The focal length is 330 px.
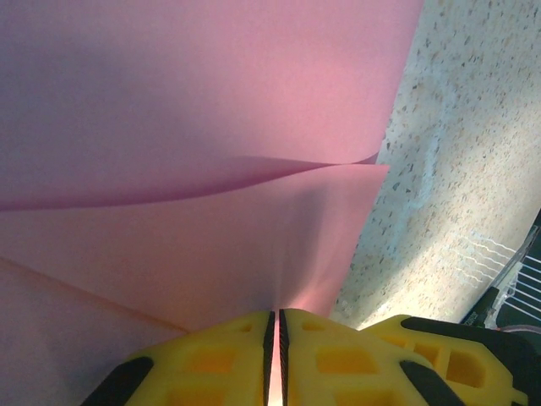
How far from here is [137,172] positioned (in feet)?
0.171

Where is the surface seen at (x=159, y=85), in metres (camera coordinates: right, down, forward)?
(-0.017, -0.017, 0.049)

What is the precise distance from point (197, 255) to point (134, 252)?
0.044ft

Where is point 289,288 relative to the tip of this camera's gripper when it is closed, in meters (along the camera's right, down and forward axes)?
(0.004, -0.009, 0.002)

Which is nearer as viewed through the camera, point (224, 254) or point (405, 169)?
point (224, 254)

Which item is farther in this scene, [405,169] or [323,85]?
[405,169]

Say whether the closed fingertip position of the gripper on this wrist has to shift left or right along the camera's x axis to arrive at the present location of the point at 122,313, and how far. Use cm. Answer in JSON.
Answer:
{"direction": "left", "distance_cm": 2.9}

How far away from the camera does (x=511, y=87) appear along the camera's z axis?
6.49 inches

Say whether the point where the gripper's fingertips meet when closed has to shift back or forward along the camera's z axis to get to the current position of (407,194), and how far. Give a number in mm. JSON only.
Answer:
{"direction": "forward", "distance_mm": 35}

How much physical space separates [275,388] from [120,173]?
0.098 metres

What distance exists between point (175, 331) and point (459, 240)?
0.673ft

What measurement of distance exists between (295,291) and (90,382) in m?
0.056

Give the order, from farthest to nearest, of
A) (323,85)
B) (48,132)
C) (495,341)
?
(495,341)
(323,85)
(48,132)

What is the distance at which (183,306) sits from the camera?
70 mm

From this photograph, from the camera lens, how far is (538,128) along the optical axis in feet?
0.814

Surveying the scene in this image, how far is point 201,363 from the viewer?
0.230ft

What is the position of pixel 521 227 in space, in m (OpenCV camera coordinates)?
(0.319, 0.032, 0.414)

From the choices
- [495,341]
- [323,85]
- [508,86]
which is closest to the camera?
[323,85]

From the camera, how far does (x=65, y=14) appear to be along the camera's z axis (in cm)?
3.9

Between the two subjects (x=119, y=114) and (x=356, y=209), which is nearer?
(x=119, y=114)

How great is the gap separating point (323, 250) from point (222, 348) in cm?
4.4

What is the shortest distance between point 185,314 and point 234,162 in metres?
0.035

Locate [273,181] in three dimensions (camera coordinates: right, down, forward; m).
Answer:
(0.001, -0.005, 0.074)

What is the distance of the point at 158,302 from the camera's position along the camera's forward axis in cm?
6.5

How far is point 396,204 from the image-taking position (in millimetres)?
123

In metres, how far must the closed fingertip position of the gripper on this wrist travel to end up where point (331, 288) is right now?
0.028

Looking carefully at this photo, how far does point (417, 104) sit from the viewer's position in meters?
0.105
